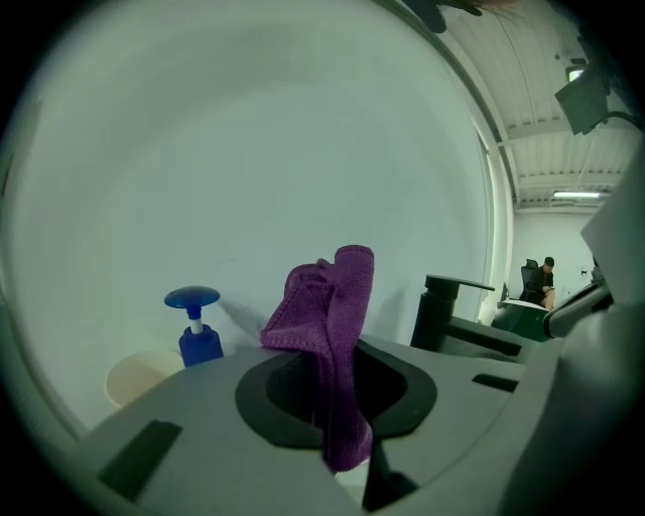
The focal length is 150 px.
* **camera distance difference pixel column 446, row 161 vs pixel column 228, row 174:** 171 mm
* **pixel column 277, row 328 vs pixel column 437, row 336 nearer:** pixel column 277, row 328
* **pixel column 278, row 319 compared to pixel column 316, row 123, nearer:** pixel column 278, row 319
